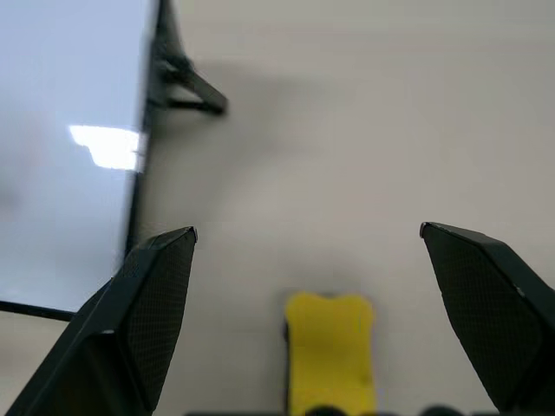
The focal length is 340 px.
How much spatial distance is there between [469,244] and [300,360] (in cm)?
9.8

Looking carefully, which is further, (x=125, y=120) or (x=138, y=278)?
(x=125, y=120)

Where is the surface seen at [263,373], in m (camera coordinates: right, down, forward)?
(-0.004, 0.075, 0.154)

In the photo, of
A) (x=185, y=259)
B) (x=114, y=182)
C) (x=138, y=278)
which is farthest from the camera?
(x=114, y=182)

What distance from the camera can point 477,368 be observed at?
0.07 meters

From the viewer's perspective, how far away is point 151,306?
0.224 feet

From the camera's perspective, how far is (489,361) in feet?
0.23

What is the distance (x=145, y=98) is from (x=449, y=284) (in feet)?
0.49

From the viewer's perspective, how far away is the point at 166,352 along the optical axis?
0.08 meters

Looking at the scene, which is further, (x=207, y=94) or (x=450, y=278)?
(x=207, y=94)

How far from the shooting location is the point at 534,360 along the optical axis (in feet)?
0.20

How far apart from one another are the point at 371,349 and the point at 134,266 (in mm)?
122

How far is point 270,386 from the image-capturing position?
15.1cm

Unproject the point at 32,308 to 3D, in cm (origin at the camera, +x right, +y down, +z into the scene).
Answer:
(-11.6, 4.9, 16.3)

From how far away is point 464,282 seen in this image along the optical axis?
3.18 inches

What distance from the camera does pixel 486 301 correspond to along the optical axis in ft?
0.24

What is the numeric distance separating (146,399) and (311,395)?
3.84 inches

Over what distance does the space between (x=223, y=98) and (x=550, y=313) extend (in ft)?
0.60

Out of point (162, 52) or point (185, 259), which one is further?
point (162, 52)

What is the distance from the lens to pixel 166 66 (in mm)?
165

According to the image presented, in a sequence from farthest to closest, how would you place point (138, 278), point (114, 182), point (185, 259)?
point (114, 182) → point (185, 259) → point (138, 278)

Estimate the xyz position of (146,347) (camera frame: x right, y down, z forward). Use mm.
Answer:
(-25, 27, 66)

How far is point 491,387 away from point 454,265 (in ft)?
0.09
